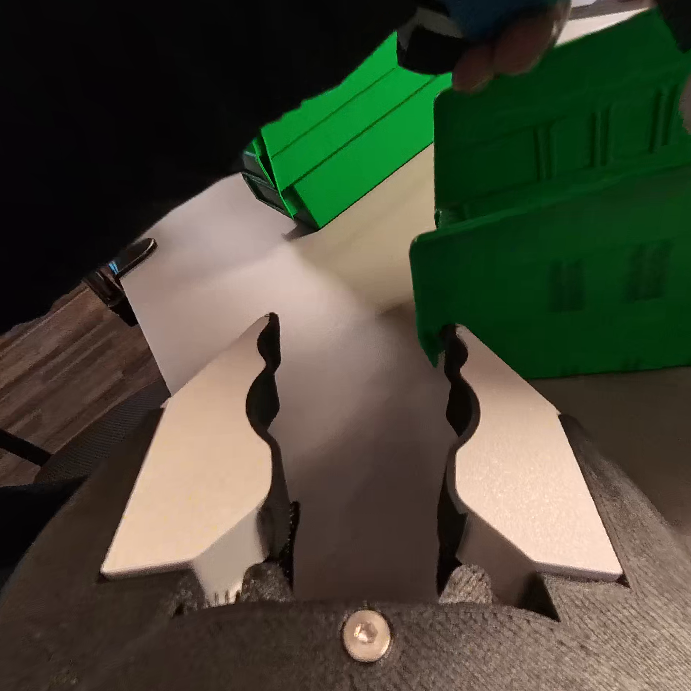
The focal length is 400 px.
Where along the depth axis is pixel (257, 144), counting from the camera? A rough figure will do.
32 cm.
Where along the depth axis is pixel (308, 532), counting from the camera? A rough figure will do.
19 cm.
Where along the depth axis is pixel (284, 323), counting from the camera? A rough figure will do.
31 cm.
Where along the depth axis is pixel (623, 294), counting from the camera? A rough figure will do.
13 cm.
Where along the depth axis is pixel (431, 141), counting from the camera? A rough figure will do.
39 cm.
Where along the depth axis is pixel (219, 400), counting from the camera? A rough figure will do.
10 cm.
